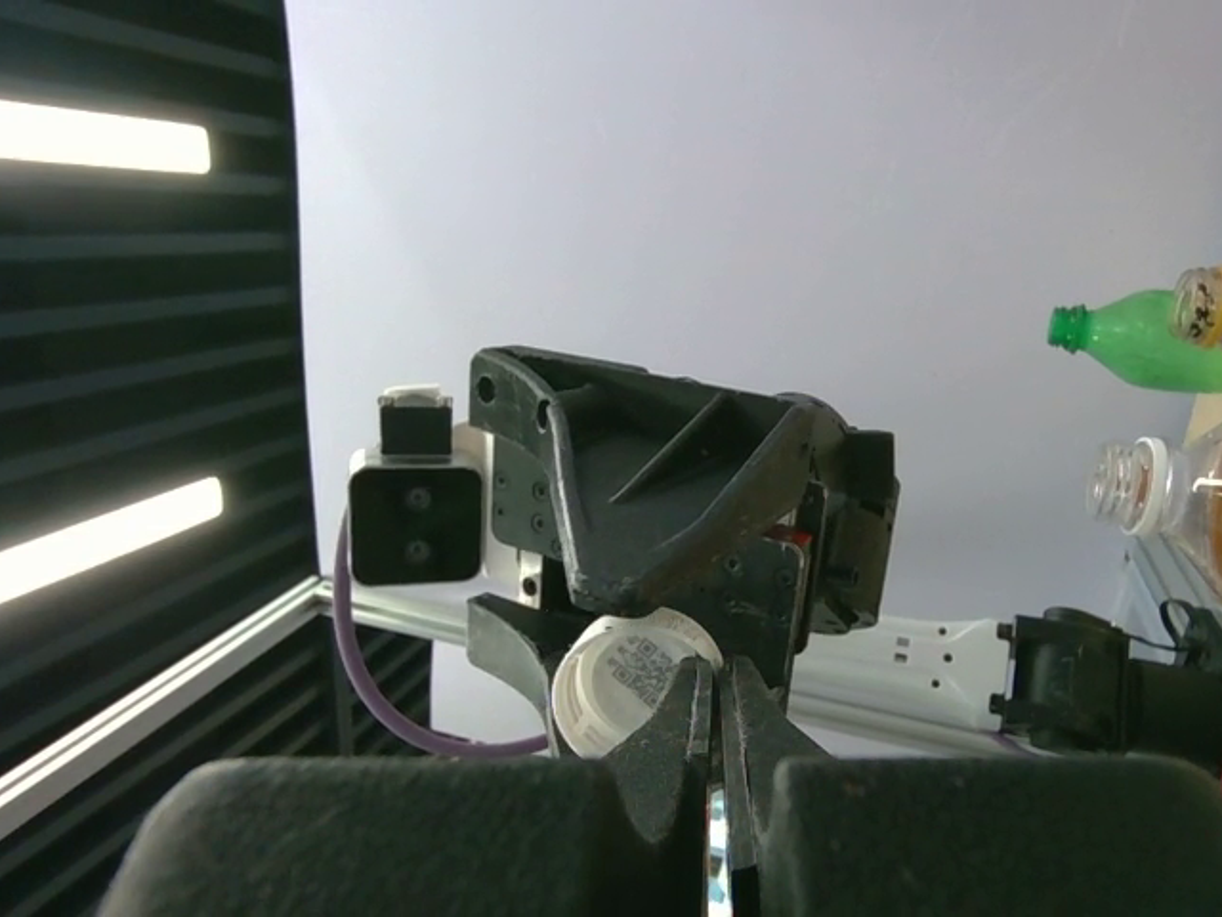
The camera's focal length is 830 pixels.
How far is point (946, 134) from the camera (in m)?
0.717
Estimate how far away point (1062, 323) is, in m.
0.529
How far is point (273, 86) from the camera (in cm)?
263.3
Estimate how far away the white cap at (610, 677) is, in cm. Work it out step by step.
True span ≈ 3.0 cm
Endpoints: (553, 722), (688, 619)
Apparent span = √((688 − 553)² + (722 − 619)²) = 170 px
Depth = focal length × true span / apparent span = 830 × 3.0 / 170 = 14.6 cm
